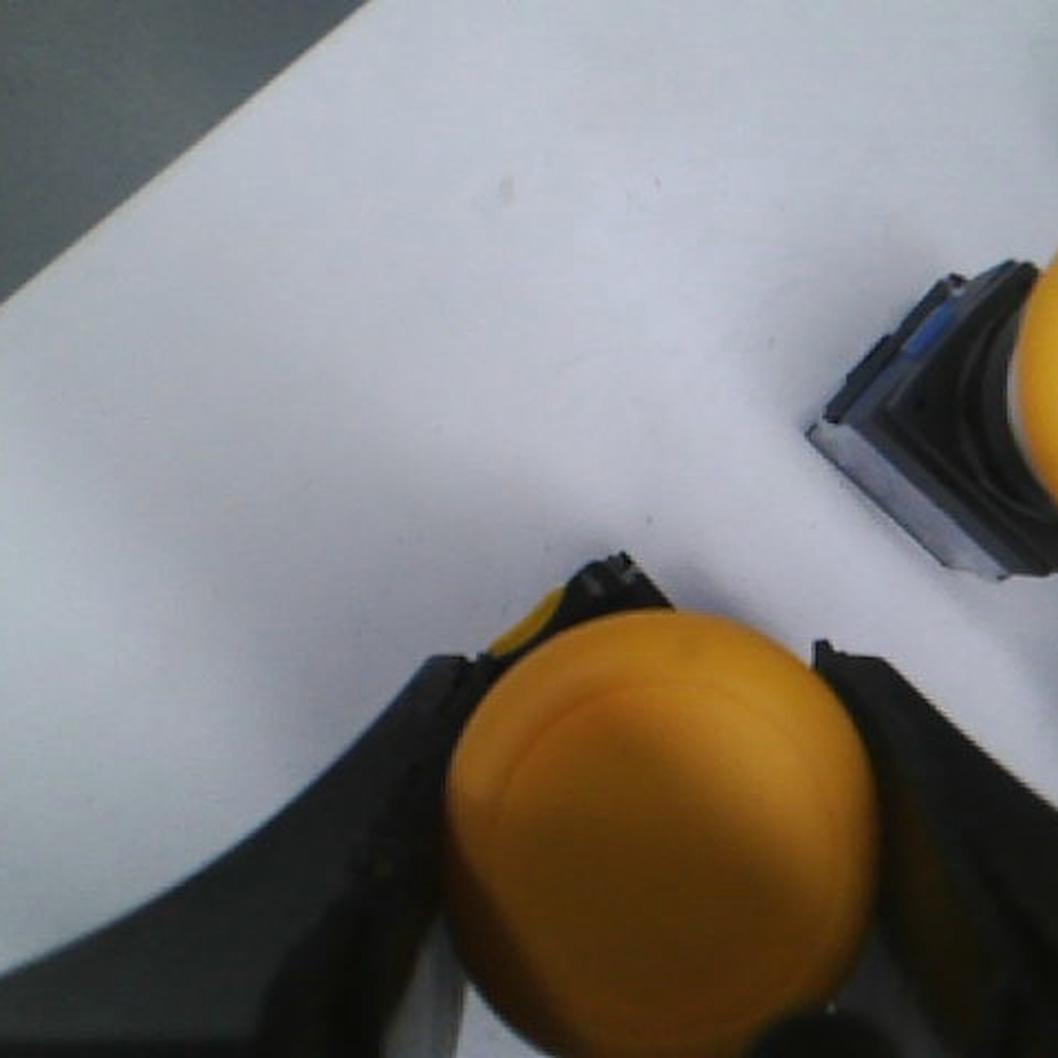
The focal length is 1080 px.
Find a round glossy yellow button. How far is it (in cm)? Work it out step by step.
Position in the image: (666, 805)
Edge pixels: (448, 834), (876, 834)
Span in pixels = 876 − 448 = 428 px
Actual span ≈ 3.8 cm
Distance from the camera = focal length × actual span / span in pixels = 1080 × 3.8 / 428 = 9.6 cm
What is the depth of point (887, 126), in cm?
17.6
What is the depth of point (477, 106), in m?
0.17
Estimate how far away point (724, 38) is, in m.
0.17
